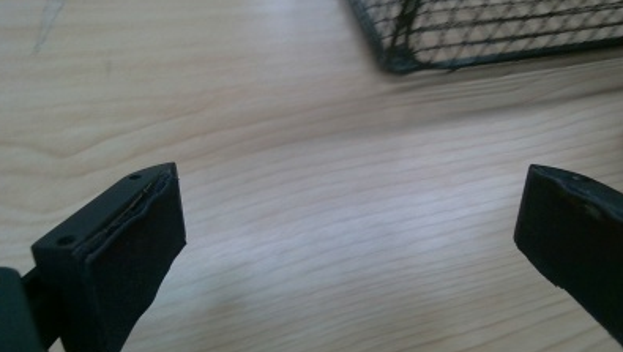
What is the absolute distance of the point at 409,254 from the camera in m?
0.133

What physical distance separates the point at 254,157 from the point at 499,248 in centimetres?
10.7

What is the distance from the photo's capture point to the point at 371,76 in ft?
0.574

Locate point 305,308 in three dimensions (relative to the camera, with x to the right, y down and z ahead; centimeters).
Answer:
(-0.2, 4.7, 12.1)

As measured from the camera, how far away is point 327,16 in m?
0.196

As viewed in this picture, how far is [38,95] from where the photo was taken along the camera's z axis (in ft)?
0.517

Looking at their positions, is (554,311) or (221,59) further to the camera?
(221,59)

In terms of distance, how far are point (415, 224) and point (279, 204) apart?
56 mm

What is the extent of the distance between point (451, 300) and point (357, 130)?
3.17 inches

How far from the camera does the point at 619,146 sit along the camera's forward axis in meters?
0.163

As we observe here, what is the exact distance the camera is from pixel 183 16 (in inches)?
7.43

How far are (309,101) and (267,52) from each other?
3.9 cm

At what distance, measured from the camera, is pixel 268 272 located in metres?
0.126

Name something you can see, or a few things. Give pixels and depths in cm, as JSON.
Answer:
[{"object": "basket", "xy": [398, 56], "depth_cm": 17.4}]

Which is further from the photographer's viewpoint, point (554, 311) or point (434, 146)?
point (434, 146)

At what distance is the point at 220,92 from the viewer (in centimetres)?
16.4

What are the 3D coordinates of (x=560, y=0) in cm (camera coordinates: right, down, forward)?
(15.9, -11.2, 21.4)
